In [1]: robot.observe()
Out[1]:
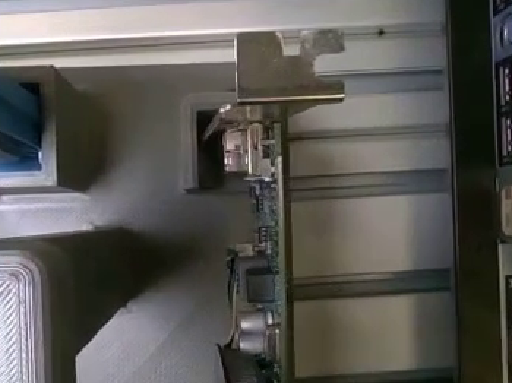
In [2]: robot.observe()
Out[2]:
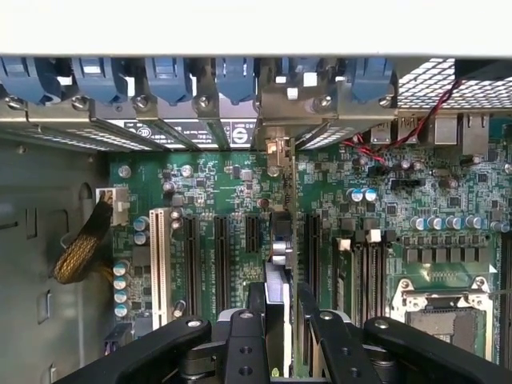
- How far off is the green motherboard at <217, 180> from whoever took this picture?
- About 21.4 cm
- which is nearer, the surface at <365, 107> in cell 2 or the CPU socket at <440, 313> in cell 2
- The surface at <365, 107> in cell 2
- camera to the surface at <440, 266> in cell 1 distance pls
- About 23.1 cm
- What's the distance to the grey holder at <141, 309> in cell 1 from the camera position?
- About 21.7 cm
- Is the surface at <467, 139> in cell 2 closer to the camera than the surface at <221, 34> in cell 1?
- Yes
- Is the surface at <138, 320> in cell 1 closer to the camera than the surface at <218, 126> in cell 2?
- No
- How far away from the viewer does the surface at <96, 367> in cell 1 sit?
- About 21.4 cm
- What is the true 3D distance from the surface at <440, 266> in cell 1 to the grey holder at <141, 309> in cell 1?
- About 11.9 cm
